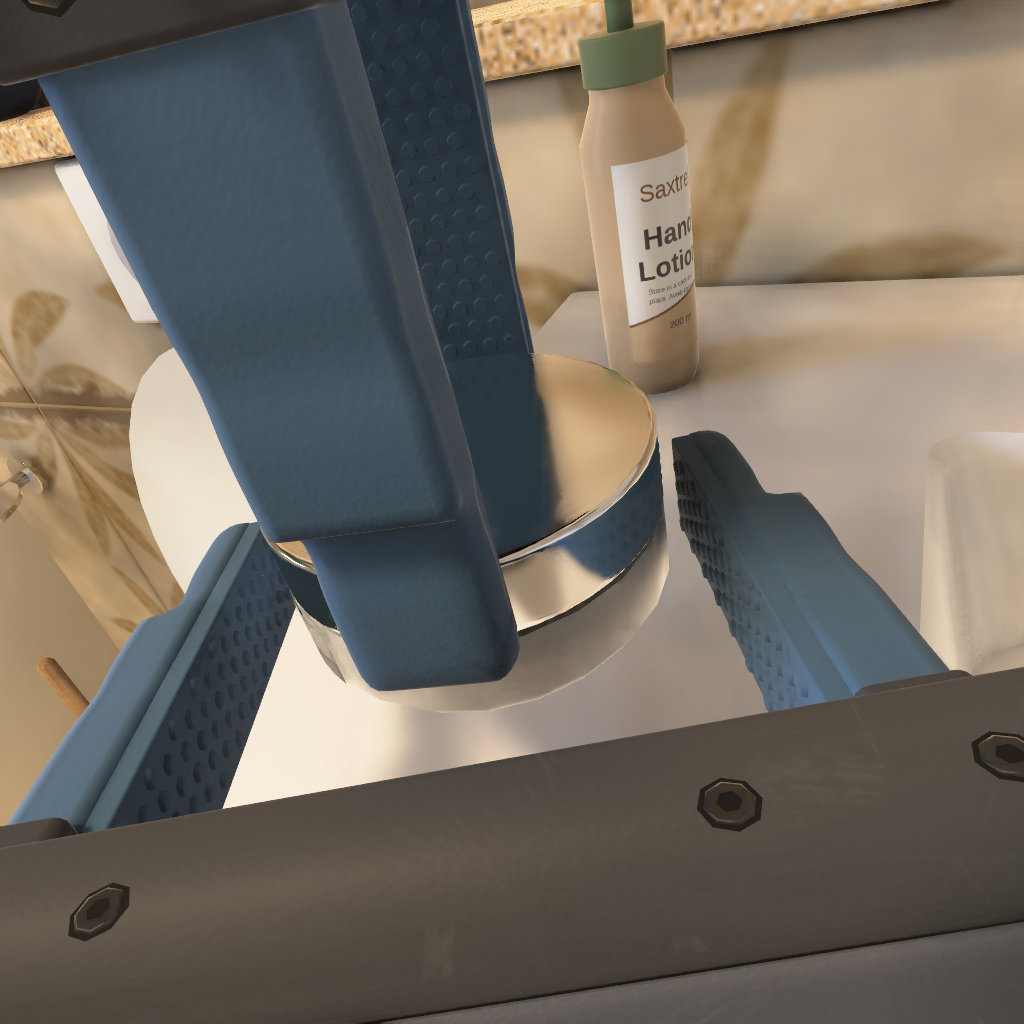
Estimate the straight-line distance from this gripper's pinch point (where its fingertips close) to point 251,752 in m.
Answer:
0.087

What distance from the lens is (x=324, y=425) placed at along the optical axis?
7.0 centimetres

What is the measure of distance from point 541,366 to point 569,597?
0.178 feet

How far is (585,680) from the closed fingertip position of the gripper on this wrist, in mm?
55

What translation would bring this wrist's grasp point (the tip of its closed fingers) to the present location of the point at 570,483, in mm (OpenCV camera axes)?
(16, -6, -42)

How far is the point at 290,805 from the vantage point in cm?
6.6

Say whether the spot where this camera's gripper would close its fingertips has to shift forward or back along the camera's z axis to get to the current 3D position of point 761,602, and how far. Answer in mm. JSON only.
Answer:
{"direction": "back", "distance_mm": 53}

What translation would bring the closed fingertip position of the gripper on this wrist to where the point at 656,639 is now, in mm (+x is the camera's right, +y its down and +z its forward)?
(43, 30, 36)

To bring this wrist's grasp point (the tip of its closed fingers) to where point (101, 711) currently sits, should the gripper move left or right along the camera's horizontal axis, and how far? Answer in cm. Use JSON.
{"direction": "left", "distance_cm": 5.0}

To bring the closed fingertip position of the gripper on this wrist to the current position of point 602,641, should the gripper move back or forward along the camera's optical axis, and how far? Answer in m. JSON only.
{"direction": "back", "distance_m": 0.036}

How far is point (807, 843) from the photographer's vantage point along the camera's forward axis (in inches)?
2.09

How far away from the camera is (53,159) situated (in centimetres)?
49.4

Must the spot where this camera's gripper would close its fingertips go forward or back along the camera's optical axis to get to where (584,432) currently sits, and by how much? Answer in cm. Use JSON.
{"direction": "back", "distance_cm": 3.1}

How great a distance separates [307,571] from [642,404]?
60mm

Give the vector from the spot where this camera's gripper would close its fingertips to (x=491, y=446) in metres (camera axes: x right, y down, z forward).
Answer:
(0.004, -0.013, -0.029)

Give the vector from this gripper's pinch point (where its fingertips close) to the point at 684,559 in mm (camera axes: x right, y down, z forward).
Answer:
(55, 11, 58)

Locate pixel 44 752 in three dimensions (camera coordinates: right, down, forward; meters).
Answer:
(-0.701, 0.361, 1.129)

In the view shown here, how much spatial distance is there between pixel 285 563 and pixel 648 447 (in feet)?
0.188

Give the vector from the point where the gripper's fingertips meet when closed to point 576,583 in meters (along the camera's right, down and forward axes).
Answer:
(0.016, 0.008, -0.045)

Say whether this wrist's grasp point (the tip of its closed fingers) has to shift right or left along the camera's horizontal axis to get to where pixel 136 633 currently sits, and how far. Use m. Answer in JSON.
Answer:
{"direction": "left", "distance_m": 0.053}
